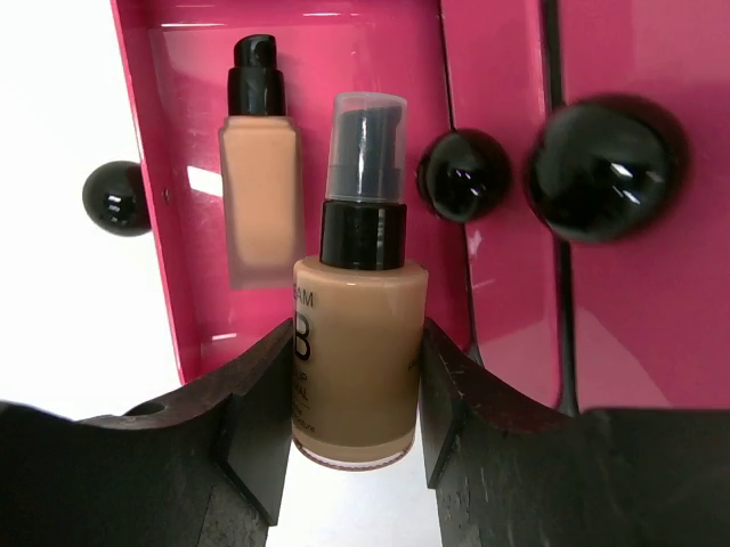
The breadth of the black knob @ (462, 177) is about 3 cm.
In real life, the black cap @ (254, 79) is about 3 cm long.
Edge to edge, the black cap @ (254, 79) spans 2 cm.
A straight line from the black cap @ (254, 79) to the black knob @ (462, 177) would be 9 cm long.
